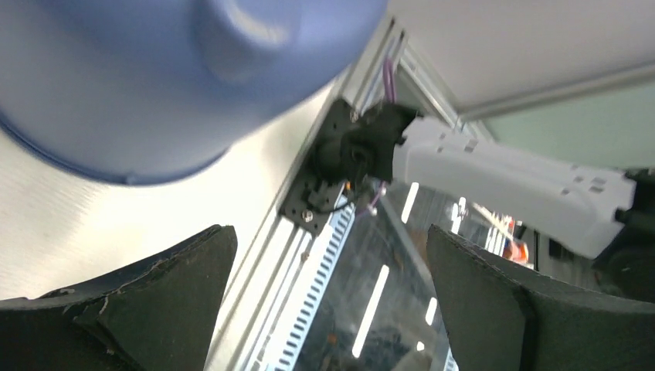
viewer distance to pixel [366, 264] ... 51.7 cm
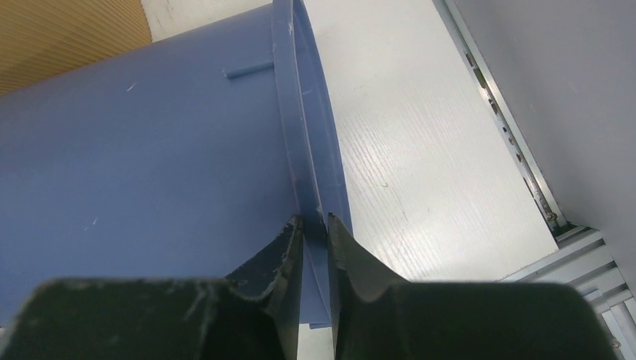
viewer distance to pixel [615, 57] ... 25.6 cm
